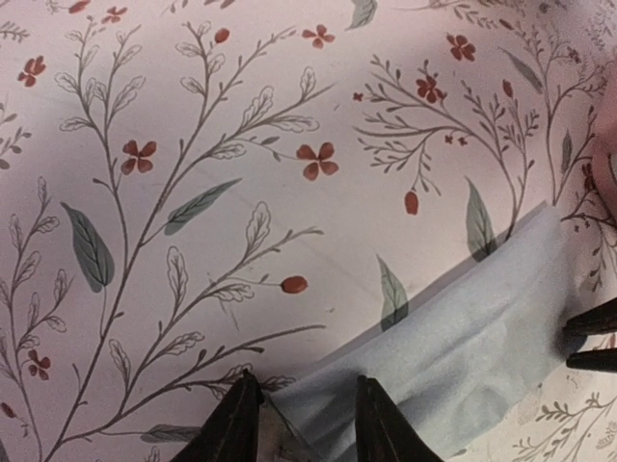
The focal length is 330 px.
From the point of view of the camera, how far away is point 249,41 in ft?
0.372

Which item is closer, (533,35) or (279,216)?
(279,216)

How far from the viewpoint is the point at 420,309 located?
0.106 metres

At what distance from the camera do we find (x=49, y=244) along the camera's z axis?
94 mm

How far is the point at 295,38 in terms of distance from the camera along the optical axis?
0.116m

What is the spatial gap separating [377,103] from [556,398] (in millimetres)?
157

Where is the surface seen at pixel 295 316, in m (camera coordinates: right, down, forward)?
(-0.003, 0.028, 0.101)

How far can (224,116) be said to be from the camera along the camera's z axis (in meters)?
0.108

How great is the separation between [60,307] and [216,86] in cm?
9.8

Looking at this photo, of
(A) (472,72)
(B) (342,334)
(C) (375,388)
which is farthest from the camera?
(A) (472,72)

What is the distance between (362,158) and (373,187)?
0.011 meters

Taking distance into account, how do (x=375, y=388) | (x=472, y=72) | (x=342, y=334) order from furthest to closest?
(x=472, y=72) → (x=342, y=334) → (x=375, y=388)

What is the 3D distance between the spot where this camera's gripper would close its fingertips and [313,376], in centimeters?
0.6

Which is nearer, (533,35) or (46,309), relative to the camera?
(46,309)

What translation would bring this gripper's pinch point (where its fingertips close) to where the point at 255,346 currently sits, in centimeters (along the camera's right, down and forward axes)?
(-1.6, -1.4, 0.5)

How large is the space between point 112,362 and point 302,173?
92mm

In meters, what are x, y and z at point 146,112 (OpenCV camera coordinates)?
(-0.058, -0.041, 0.105)

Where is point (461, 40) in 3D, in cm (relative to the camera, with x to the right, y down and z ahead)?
(7.4, -8.8, 12.7)

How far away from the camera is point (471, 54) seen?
0.127 m

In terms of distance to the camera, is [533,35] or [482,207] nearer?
[482,207]

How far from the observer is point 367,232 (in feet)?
0.354

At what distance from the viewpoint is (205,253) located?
0.330 feet

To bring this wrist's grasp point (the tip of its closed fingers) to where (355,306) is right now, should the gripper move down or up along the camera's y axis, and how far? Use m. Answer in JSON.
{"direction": "up", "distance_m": 0.026}

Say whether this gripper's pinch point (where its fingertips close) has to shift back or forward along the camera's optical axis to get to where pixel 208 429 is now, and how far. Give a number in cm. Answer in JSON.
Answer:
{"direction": "back", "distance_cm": 3.0}

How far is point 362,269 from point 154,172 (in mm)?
77

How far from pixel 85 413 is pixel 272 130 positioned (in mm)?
123

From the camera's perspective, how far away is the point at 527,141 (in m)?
0.123
